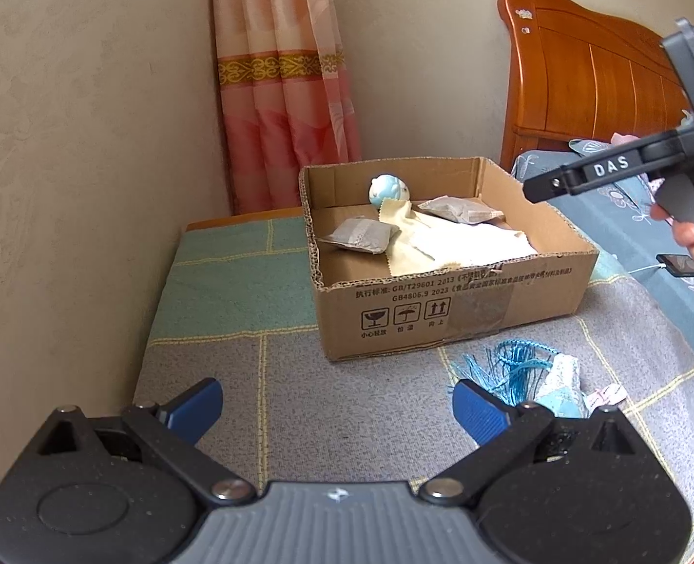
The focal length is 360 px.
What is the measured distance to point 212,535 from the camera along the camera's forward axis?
1.76 inches

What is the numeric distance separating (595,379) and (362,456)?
8.21 inches

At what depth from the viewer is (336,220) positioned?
427 millimetres

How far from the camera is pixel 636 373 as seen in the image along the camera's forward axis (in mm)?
247

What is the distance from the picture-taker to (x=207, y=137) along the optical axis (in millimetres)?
626

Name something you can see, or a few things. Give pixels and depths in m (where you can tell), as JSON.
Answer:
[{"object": "phone", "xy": [678, 264]}, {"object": "wooden headboard", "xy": [586, 81], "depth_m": 0.952}, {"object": "open cardboard box", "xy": [449, 305], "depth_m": 0.261}, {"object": "blue tassel", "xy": [508, 371], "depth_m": 0.264}]

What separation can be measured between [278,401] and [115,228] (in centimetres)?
21.1

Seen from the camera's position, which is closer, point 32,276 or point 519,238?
point 32,276

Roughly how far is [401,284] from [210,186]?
20.69 inches

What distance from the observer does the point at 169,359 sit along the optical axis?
0.921 feet

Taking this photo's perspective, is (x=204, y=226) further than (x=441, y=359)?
Yes

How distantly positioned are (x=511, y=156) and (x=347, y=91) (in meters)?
0.626

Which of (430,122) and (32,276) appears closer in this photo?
(32,276)

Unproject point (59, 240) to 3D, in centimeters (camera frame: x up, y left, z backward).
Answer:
(3.1, 19.7, -19.2)

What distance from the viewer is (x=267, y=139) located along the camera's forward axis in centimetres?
75.6

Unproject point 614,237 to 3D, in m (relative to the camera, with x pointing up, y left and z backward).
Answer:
(0.114, -0.639, -0.693)

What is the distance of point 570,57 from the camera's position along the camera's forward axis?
3.007 ft

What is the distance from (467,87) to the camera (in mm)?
1102
